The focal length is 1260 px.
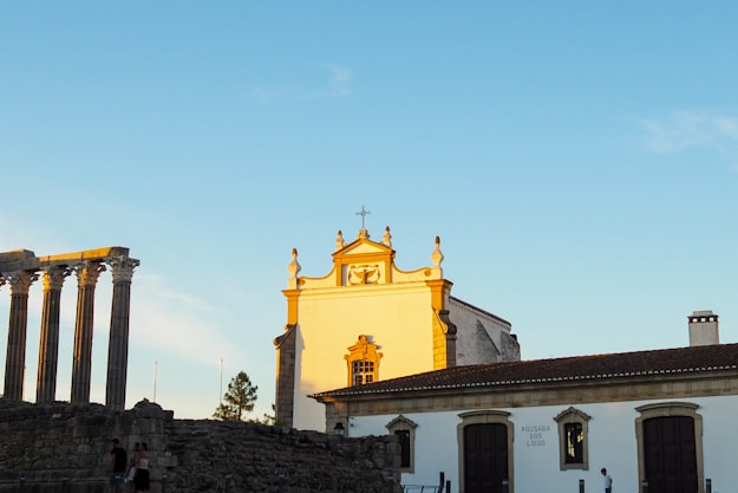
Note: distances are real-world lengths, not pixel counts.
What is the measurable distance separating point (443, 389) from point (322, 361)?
1635cm

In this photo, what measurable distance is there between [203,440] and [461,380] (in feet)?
38.1

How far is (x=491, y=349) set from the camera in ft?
183

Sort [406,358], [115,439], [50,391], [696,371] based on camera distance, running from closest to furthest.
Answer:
1. [115,439]
2. [696,371]
3. [50,391]
4. [406,358]

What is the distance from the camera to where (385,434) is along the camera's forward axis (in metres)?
37.5

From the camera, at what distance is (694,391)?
32516mm

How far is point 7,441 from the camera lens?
94.3ft

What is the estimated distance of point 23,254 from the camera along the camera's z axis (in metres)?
40.9

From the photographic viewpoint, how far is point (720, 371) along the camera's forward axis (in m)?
32.0

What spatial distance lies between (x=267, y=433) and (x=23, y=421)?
18.6ft

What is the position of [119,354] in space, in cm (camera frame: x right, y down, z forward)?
(-737, 318, 3752)

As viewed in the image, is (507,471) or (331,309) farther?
(331,309)

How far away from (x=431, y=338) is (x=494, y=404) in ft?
51.3

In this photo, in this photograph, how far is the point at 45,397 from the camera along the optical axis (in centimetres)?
3940

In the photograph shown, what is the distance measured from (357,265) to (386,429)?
17.2 meters

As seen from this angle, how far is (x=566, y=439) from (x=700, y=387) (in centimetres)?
407

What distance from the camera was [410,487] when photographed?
36214 millimetres

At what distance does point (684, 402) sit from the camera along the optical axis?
32618 mm

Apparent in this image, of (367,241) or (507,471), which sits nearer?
(507,471)

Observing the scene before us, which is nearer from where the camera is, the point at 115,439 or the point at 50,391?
the point at 115,439

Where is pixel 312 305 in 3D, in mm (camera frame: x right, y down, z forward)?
(-2403, 2507, 53644)

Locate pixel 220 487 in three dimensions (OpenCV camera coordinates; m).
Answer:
(-3.23, 5.23, 27.53)

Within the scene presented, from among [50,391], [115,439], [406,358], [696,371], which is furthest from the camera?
[406,358]
